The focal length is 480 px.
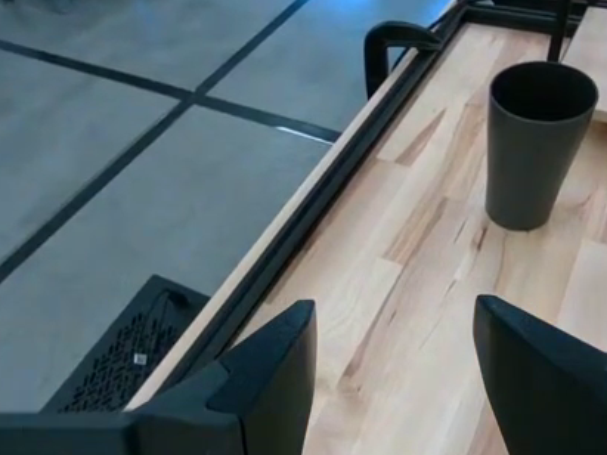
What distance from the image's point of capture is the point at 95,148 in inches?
83.52

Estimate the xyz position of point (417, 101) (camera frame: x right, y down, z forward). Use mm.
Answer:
(138, -152, 569)

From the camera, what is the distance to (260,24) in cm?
256.9

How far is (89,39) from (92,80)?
46.1 centimetres

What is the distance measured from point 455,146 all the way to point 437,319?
0.696 feet

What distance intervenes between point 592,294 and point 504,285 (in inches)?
2.76

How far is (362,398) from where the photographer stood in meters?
0.353

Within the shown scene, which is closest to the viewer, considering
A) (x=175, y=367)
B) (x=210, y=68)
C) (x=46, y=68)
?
(x=175, y=367)

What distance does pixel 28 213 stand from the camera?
6.334 feet

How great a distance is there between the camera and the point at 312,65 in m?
2.231

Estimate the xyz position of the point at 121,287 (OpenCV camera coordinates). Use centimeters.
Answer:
(-57.9, 19.4, 159.5)

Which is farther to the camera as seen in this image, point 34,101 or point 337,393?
point 34,101

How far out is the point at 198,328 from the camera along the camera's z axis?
1.345 ft

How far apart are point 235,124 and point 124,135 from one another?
1.620ft

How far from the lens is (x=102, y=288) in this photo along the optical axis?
5.291 feet

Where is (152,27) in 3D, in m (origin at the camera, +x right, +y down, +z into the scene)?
(-0.831, -1.115, 2.765)

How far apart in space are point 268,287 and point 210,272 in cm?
116.4

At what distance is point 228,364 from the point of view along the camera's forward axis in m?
0.074

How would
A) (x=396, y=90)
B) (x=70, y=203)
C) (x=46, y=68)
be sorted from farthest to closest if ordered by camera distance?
(x=46, y=68) → (x=70, y=203) → (x=396, y=90)

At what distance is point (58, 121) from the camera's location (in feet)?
7.562

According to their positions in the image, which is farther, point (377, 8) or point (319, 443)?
point (377, 8)

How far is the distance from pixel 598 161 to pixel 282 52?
209.0cm
